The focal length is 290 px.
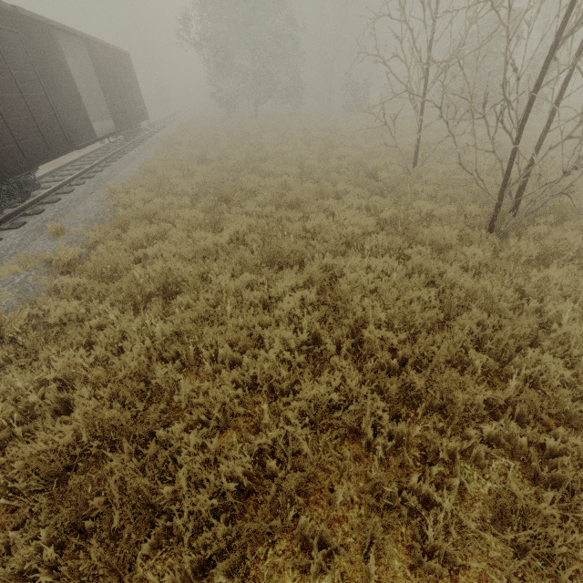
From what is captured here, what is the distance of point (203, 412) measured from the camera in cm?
335

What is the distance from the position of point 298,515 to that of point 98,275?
555cm

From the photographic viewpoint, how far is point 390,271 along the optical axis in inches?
219

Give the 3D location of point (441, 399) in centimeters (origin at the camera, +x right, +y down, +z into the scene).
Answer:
(175, 126, 340)

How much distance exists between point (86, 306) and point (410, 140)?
1650cm

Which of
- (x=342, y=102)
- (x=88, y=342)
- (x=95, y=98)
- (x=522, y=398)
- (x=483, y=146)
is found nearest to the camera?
(x=522, y=398)

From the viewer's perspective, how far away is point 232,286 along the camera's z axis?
4852mm

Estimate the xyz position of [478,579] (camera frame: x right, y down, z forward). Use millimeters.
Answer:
(1475, 2272, 2297)

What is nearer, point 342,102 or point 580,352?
point 580,352

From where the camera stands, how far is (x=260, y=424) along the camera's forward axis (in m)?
3.39

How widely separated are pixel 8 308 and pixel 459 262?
26.6ft

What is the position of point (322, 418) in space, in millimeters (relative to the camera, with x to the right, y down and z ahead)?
(375, 1515, 3475)

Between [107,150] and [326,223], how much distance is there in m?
17.1

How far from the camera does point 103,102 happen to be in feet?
64.1

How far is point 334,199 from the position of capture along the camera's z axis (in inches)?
346

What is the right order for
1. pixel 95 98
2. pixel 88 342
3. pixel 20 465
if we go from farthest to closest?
pixel 95 98, pixel 88 342, pixel 20 465

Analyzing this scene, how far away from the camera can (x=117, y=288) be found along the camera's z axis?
550cm

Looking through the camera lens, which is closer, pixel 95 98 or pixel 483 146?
pixel 483 146

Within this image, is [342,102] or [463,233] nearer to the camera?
[463,233]

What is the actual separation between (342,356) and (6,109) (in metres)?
10.0

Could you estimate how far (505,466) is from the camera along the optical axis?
294 centimetres

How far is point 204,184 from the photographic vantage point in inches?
424
